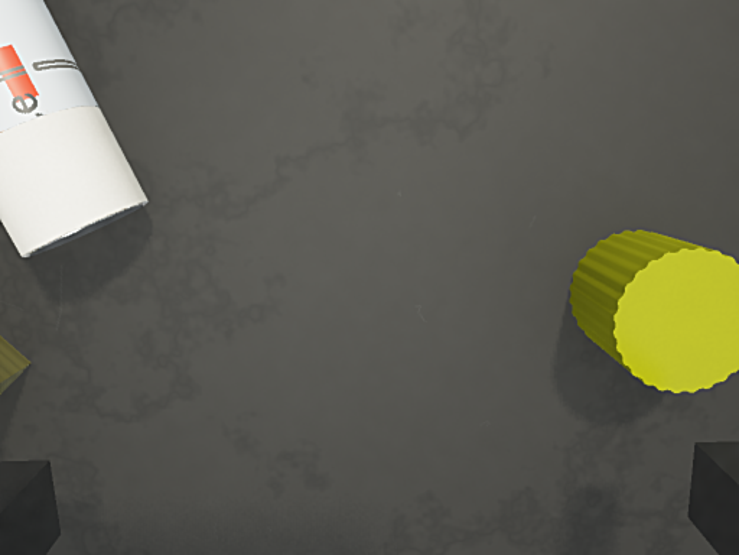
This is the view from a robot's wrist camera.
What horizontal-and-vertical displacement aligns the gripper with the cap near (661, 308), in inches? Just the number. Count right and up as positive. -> 2.1, 1.0
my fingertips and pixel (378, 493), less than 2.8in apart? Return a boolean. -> true
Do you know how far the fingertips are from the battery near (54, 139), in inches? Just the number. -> 3.3
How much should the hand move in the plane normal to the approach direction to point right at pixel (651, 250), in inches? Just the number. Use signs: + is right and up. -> 2.1, 1.4
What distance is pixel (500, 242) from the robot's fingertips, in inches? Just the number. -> 2.5
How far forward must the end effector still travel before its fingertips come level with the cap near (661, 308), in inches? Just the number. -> 0.7
